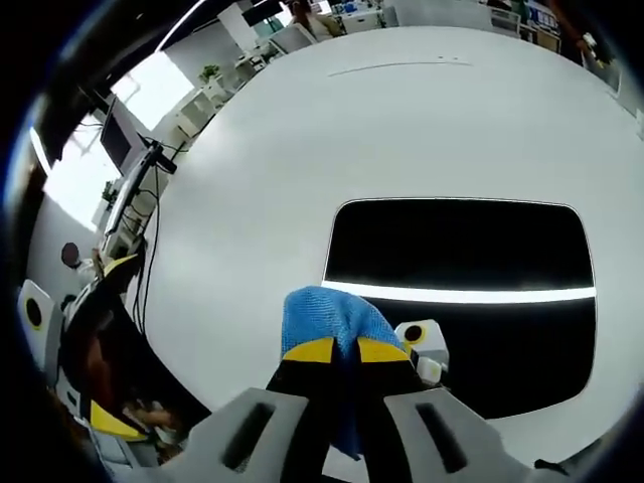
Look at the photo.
How far away does the spot at (474, 115) sit from the point where this was shot in m?
0.180 metres.

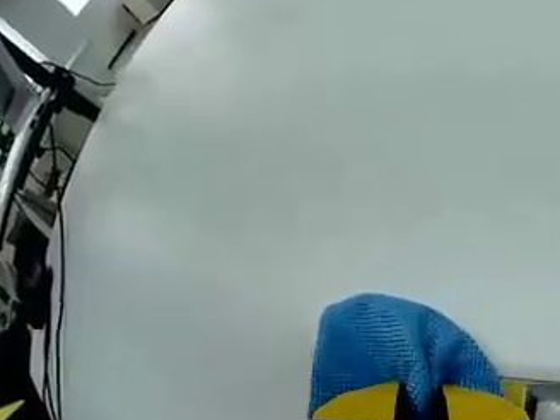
How far away does the spot at (207, 57) sit from the point where this was shot in m?
0.362 metres.

